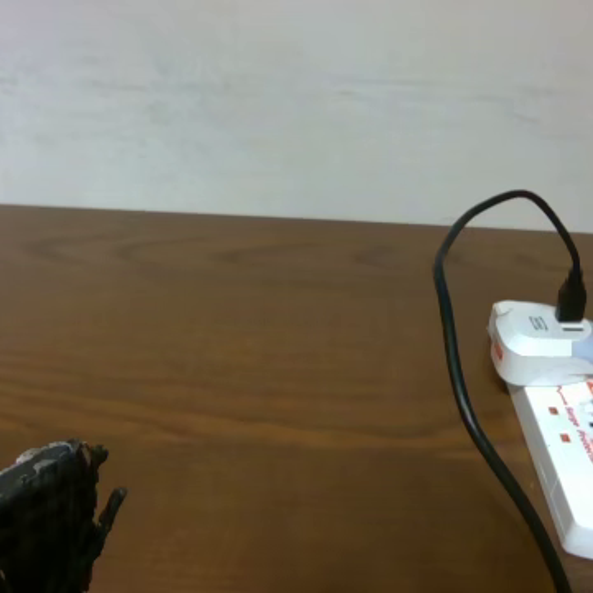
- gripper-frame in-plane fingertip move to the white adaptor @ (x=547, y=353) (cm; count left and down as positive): [-12.1, 10.0]
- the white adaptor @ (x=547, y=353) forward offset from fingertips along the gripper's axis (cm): 21.5
